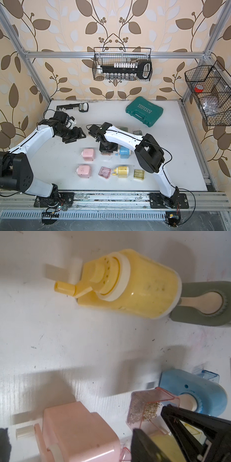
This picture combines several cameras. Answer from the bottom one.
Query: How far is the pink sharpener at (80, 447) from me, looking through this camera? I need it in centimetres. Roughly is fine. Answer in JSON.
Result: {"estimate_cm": 15}
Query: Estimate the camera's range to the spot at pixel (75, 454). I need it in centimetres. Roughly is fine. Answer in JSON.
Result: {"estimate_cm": 15}
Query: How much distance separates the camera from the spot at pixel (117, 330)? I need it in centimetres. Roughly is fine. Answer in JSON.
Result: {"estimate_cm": 24}
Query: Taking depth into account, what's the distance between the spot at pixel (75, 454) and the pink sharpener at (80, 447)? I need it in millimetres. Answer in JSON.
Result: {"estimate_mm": 8}
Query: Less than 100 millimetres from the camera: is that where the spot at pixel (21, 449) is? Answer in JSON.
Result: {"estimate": false}
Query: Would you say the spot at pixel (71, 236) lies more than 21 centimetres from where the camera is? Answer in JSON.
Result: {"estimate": false}
